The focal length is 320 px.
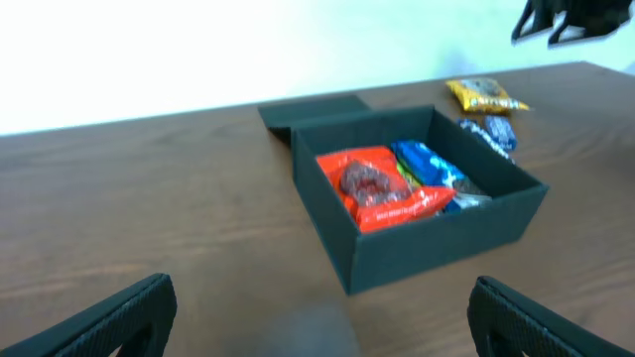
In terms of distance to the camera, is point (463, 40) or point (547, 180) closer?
point (547, 180)

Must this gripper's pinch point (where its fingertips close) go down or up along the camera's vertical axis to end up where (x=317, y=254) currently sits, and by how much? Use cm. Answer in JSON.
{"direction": "down", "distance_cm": 4.3}

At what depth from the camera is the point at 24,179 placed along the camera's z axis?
1.369 feet

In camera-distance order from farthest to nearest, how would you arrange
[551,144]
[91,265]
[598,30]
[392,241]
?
[551,144]
[598,30]
[91,265]
[392,241]

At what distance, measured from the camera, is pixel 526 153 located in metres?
0.495

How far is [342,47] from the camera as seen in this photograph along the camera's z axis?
0.647 m

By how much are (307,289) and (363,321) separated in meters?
0.058

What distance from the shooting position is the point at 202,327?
0.264m

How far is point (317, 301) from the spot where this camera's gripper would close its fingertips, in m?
0.205

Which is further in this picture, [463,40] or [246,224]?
[463,40]

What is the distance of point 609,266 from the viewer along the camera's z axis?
32.4cm

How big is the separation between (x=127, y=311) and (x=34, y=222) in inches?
15.47

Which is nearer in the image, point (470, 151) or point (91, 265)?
point (91, 265)

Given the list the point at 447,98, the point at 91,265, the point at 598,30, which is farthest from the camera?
the point at 447,98

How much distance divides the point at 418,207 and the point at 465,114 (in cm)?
39.2

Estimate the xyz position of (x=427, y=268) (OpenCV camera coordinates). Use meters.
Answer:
(0.102, 0.086, 0.308)

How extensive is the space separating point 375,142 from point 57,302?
0.370 meters

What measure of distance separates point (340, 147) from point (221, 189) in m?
0.160

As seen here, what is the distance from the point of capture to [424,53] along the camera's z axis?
28.28 inches

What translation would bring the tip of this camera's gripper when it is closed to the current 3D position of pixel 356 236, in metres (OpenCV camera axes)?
(0.028, 0.010, 0.149)

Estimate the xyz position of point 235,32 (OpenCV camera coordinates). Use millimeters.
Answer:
(-149, -258, 563)

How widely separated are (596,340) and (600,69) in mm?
1085

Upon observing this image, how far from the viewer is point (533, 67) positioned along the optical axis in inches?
33.04

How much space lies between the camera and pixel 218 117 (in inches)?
22.46

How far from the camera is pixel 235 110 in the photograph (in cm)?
59.5

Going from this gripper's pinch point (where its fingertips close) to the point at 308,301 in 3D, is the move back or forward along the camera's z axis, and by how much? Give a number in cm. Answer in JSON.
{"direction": "forward", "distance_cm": 19.0}

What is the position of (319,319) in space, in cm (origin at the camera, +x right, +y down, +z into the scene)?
(-0.1, 12.0, 27.3)
